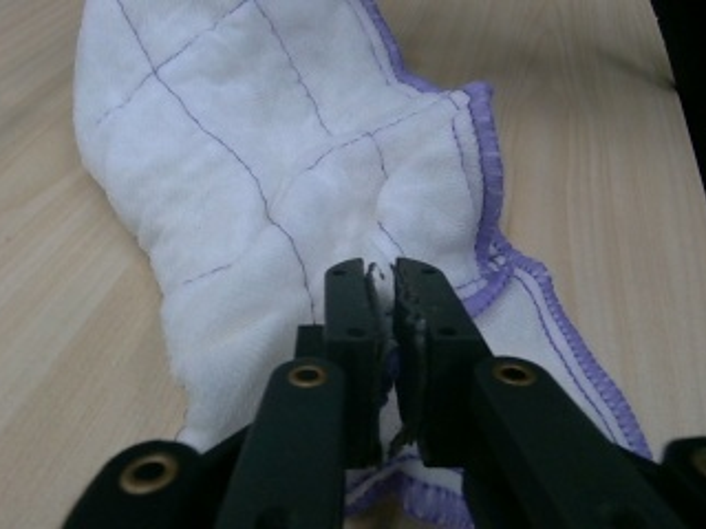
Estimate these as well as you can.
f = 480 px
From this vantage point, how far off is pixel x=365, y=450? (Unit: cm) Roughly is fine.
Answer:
8 centimeters.
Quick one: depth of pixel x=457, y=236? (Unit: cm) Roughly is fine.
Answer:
14 centimeters.
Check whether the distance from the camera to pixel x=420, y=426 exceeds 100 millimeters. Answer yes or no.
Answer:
No.
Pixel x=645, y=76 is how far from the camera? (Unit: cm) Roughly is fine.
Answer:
24 centimeters.
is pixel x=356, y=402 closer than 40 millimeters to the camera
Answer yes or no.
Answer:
No.
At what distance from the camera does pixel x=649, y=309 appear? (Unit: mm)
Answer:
151 millimeters.
